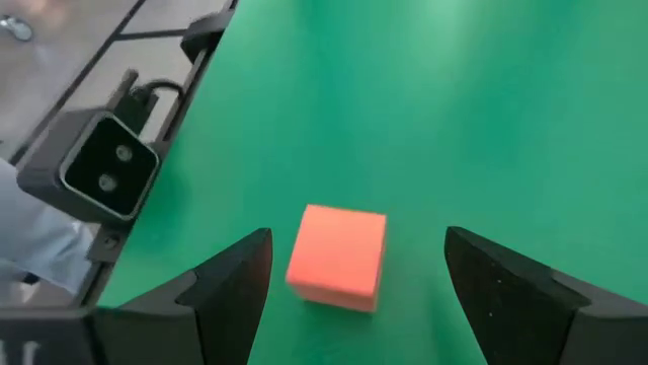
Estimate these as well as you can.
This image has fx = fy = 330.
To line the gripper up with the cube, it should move 0.006 metres left and 0.015 metres down.
